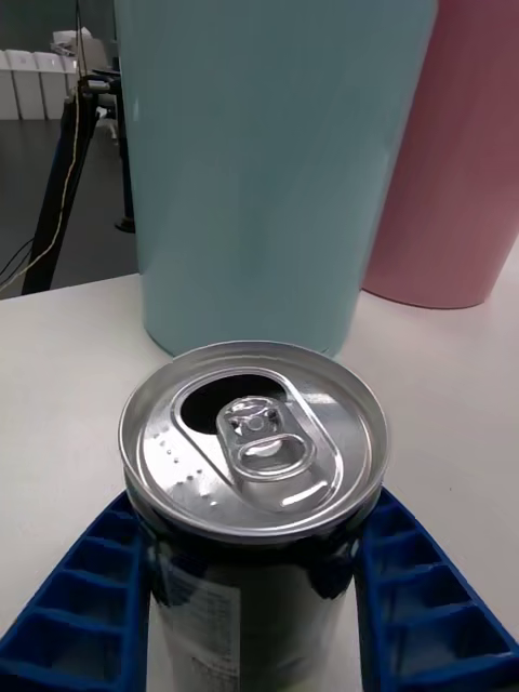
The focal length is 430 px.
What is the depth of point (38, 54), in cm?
523.2
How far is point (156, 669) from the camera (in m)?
0.135
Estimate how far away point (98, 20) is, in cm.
558.2
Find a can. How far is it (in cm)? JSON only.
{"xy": [222, 554], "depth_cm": 8.6}
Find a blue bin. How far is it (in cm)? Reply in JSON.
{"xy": [260, 169], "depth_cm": 18.3}
